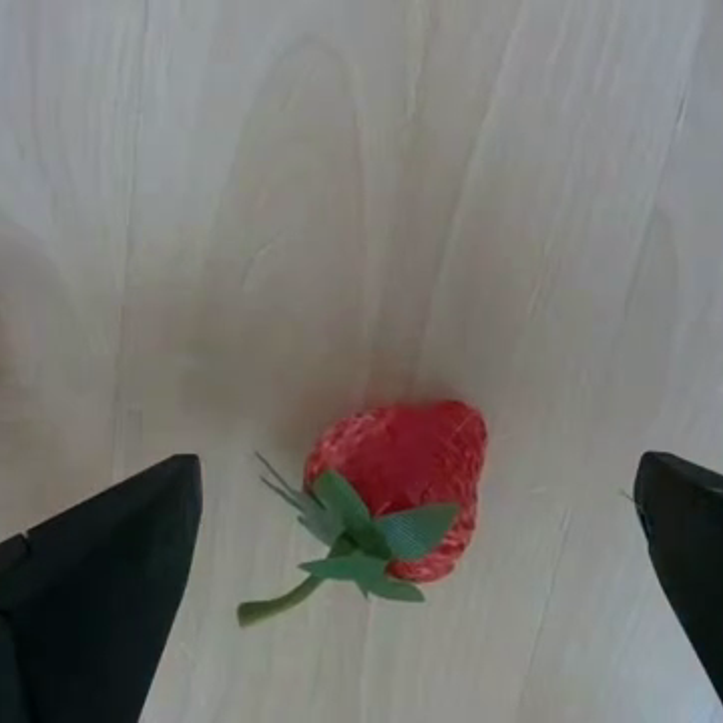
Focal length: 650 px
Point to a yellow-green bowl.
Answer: not visible
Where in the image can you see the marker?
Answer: no marker visible
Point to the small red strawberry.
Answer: (392,493)
